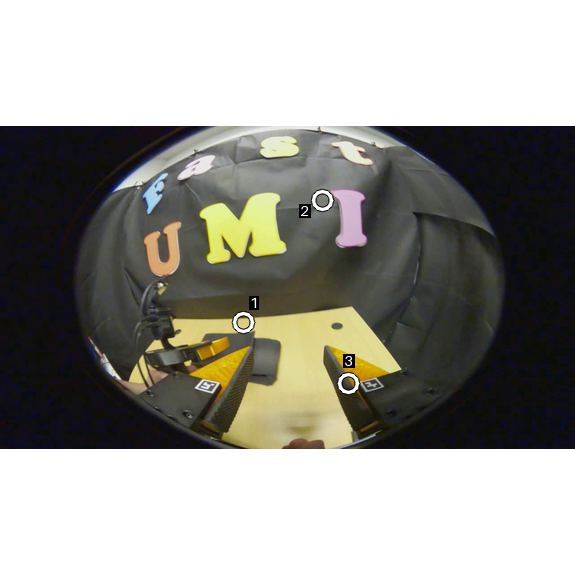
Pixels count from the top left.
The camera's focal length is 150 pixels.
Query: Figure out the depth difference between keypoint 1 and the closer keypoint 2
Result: 22.6 centimeters.
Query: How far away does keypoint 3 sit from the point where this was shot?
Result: Roughly 7.3 centimeters.
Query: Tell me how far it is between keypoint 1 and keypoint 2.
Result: That's roughly 76.0 centimeters.
